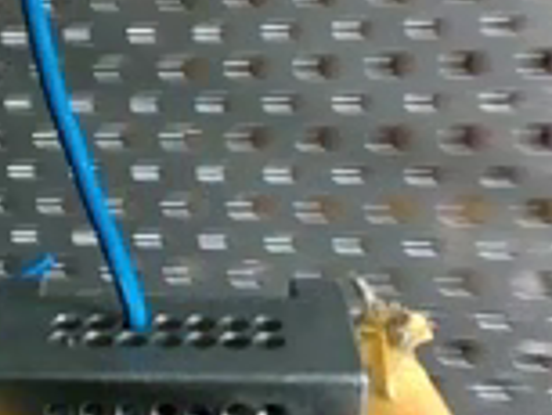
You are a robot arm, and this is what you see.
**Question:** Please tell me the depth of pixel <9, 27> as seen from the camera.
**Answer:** 13.8 in

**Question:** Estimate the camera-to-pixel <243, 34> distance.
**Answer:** 13.3 in

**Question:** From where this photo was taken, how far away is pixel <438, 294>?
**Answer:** 13.1 in

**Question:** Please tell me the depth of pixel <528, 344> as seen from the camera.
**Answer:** 12.9 in

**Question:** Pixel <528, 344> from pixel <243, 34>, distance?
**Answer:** 5.0 in

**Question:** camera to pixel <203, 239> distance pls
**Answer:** 13.5 in

